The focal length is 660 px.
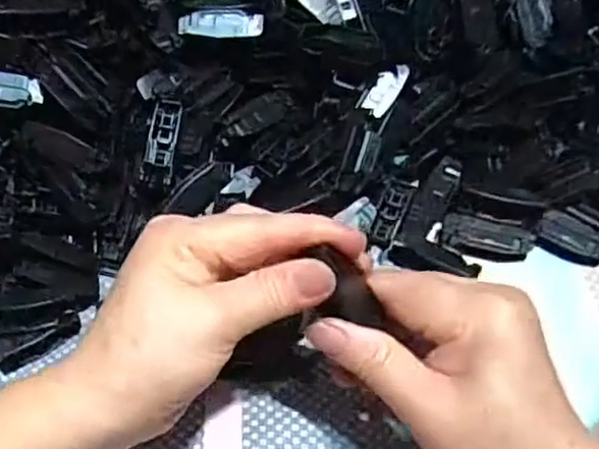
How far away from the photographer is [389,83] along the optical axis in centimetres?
40.5

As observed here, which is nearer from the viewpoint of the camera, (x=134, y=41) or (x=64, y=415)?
(x=64, y=415)

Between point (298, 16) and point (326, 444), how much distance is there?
23.9 centimetres

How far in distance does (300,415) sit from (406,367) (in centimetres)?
9.2

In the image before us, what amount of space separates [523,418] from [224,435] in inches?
5.50

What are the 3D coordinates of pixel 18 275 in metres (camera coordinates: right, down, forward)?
(-0.151, 0.027, 0.338)

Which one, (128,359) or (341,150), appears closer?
(128,359)

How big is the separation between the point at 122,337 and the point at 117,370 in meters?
0.011

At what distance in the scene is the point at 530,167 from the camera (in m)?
0.409

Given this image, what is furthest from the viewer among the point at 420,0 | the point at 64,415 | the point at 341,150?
the point at 420,0

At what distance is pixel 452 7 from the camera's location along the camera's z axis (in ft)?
1.360

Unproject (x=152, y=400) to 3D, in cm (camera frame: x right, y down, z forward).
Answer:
(-5.1, 6.2, 22.4)

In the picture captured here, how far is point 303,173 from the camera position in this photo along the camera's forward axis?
1.230 feet

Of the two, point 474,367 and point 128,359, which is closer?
point 128,359

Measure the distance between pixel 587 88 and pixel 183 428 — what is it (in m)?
0.305

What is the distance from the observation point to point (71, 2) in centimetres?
35.3

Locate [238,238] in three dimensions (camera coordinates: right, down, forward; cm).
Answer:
(-2.3, 0.5, 24.5)

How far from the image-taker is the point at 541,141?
1.349 ft

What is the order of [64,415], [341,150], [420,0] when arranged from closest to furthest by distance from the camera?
[64,415], [341,150], [420,0]

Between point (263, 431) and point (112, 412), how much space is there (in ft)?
0.380

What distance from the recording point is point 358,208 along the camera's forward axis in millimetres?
381

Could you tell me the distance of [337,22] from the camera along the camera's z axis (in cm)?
39.8

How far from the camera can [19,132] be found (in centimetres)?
33.5
